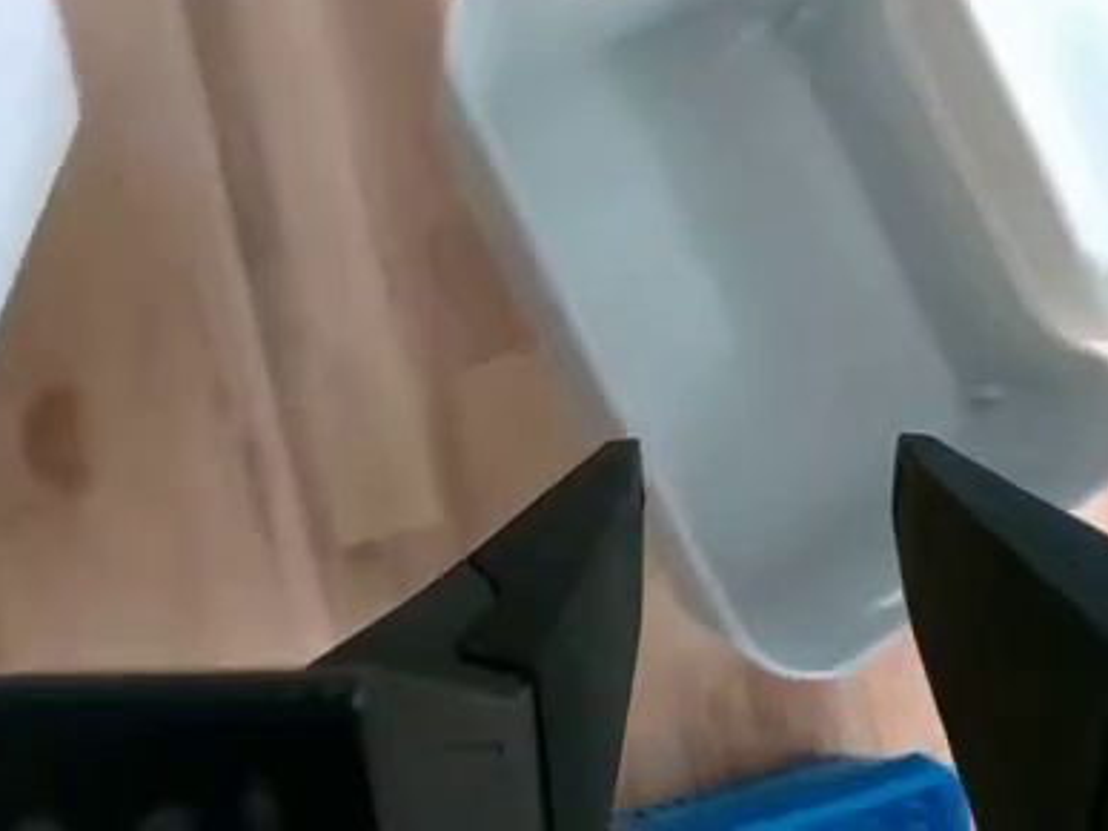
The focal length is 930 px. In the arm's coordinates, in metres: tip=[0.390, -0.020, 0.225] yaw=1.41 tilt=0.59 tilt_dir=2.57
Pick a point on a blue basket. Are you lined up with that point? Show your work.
Blue basket: pixel (834, 792)
Spot straight below the gripper: (544, 479)
Gap right in the image ≈ 0.090 m
Gap up in the image ≈ -0.099 m
Image right, in the arm's axes = (cos(yaw), sin(yaw)) = (cos(1.41), sin(1.41)) = (0.160, 0.987)
Image up, in the arm's axes = (-sin(yaw), cos(yaw)) = (-0.987, 0.160)
Move = gap right · image right + gap up · image up = 0.090 · (0.160, 0.987) + (-0.099) · (-0.987, 0.160) = (0.112, 0.073) m
Target = tip + move = (0.390, -0.020) + (0.112, 0.073) = (0.502, 0.053) m
Distance to move = √(0.112² + 0.073²) = 0.134 m
Lined up (within 0.02 m)? 0.134 ≥ 0.02, so no
